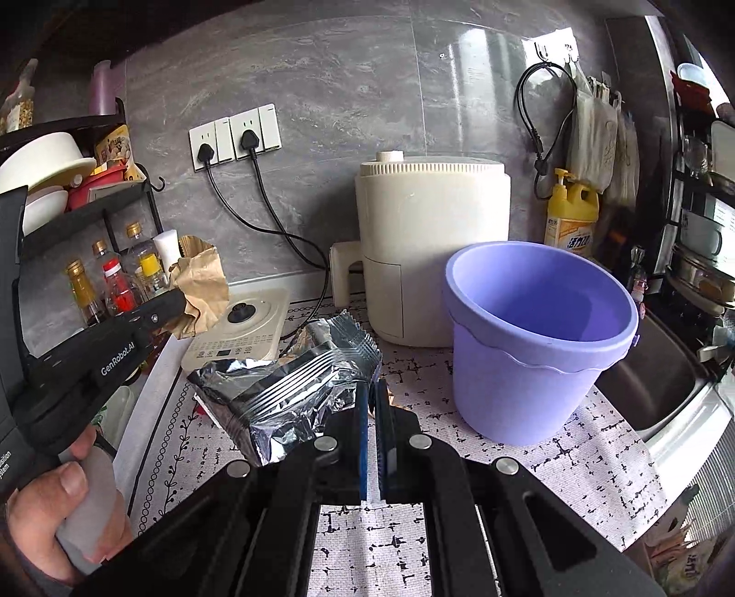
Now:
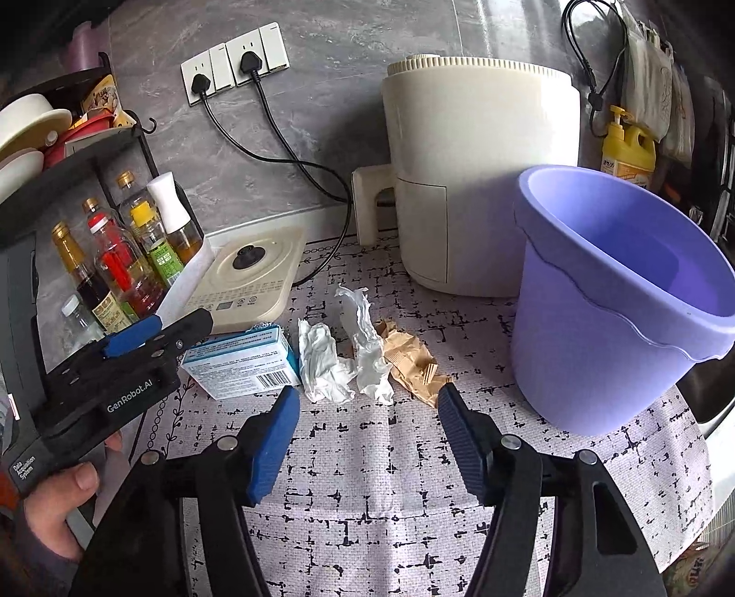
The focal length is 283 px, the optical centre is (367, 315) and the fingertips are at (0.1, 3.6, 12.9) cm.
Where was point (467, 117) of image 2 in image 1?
[416, 213]
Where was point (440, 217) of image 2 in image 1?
[396, 288]
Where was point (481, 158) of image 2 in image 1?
[428, 242]
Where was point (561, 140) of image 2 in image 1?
[492, 222]
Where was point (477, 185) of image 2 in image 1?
[425, 262]
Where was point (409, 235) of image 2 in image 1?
[373, 301]
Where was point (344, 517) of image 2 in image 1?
[328, 511]
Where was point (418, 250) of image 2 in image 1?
[381, 313]
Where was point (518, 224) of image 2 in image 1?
[443, 297]
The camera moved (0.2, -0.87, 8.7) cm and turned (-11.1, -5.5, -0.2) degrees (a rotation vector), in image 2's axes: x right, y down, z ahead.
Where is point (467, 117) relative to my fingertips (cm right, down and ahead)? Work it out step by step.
In image 1: (416, 213)
Lens distortion: too large to triangulate
Estimated depth ≈ 17.4 cm
Right of the camera ≈ 8.0 cm
Down from the camera ≈ -15.7 cm
From the fingertips = (right, down, depth) − fingertips = (8.0, -15.7, 17.4) − (0.1, 3.6, 12.9) = (7.9, -19.3, 4.5) cm
Between the fingers? no
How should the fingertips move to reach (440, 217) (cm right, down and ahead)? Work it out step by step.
In image 1: (396, 288)
Lens distortion: too large to triangulate
Estimated depth ≈ 25.0 cm
Right of the camera ≈ 6.9 cm
Down from the camera ≈ -9.2 cm
From the fingertips = (right, down, depth) − fingertips = (6.9, -9.2, 25.0) − (0.1, 3.6, 12.9) = (6.8, -12.8, 12.1) cm
Between the fingers? no
